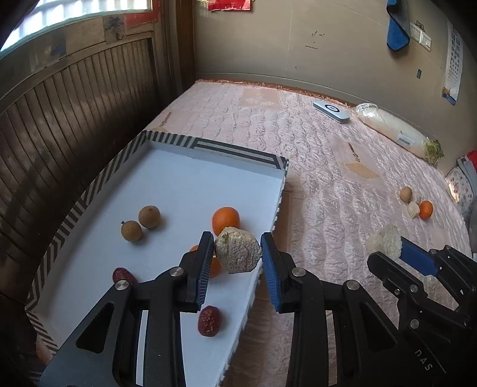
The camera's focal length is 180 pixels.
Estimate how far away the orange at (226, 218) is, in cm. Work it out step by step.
Real span: about 2.6 cm
Edges: (212, 224), (238, 215)
Apparent span = sqrt((238 - 212)^2 + (224 - 215)^2) = 28 px
Distance from the camera = focal length * real span / apparent span = 180 * 2.6 / 28 = 16.7 cm
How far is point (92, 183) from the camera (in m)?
0.180
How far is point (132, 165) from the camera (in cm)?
24.4
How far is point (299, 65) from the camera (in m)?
0.560
